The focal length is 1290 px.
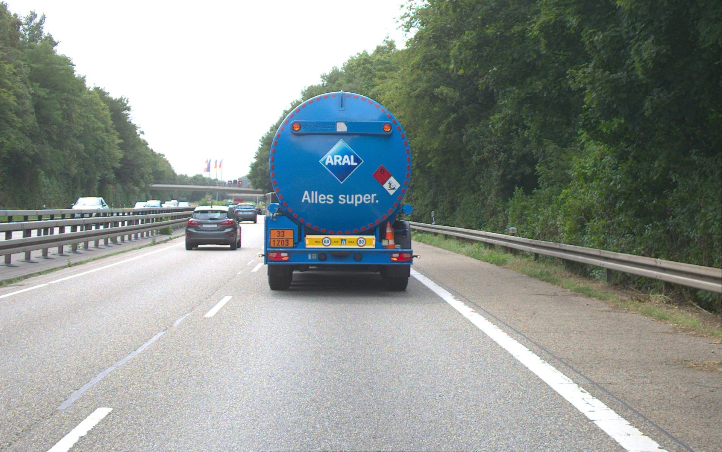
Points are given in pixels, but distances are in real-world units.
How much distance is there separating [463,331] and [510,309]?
3.40m

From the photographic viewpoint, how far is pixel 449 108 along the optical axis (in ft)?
200

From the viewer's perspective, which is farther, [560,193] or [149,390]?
[560,193]

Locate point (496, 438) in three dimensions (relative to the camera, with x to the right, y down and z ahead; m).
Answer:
(0.91, 1.42, 8.50)

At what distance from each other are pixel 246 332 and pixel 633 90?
12.4m

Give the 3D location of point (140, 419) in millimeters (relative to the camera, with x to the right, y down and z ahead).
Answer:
(-1540, 1388, 9095)

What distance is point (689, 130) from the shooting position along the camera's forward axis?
29.1 meters

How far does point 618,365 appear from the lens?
12.5 m

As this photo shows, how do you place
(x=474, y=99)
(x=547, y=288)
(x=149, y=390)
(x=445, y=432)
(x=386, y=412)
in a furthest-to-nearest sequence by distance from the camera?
(x=474, y=99), (x=547, y=288), (x=149, y=390), (x=386, y=412), (x=445, y=432)

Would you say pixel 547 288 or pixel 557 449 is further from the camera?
pixel 547 288

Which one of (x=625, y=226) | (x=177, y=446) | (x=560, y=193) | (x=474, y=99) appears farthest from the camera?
(x=474, y=99)

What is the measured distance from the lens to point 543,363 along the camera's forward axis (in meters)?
12.6

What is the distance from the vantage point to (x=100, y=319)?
16860 mm

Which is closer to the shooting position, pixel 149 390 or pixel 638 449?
pixel 638 449

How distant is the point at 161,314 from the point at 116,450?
376 inches

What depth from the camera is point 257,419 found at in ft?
30.4

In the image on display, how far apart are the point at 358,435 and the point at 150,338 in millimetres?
6423

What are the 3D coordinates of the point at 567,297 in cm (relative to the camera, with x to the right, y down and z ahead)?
(355, 127, 2184)

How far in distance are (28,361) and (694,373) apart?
6318 millimetres

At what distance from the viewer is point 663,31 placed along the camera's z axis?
22910 millimetres

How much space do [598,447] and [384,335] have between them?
22.9 ft

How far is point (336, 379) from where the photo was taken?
447 inches

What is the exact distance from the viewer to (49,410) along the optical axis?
9526mm
